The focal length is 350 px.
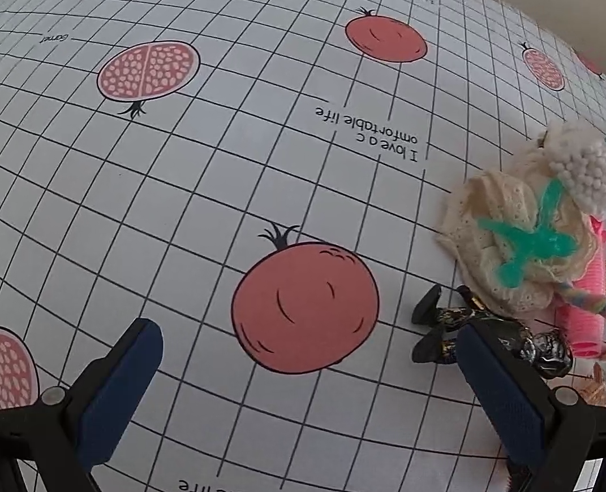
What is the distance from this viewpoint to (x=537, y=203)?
0.15m

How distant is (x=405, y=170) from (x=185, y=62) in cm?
16.0

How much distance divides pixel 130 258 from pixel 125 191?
3.7 centimetres

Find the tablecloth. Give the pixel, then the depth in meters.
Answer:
[173,185], 0.168 meters

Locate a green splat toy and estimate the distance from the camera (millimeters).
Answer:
(529,241), 152 millimeters

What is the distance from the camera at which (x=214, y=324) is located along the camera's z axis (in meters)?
0.15

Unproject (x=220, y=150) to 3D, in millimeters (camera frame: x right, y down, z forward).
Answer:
(-45, -51, 180)

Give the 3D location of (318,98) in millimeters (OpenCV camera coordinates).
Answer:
(10, -94, 207)

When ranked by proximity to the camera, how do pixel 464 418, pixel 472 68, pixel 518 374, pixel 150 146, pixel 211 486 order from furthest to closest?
pixel 472 68
pixel 150 146
pixel 464 418
pixel 211 486
pixel 518 374

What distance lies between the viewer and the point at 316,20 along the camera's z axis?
24.3 centimetres

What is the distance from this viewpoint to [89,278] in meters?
0.14

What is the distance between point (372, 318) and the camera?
16.1 centimetres

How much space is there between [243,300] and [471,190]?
0.14 meters

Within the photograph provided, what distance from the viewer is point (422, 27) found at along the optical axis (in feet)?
0.86

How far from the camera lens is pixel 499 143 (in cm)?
23.0

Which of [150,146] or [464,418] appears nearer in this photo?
[464,418]

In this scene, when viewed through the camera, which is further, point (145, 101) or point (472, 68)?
point (472, 68)

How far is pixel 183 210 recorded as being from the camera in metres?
0.17

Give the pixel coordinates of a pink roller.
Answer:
(585, 314)

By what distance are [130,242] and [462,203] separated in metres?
0.18
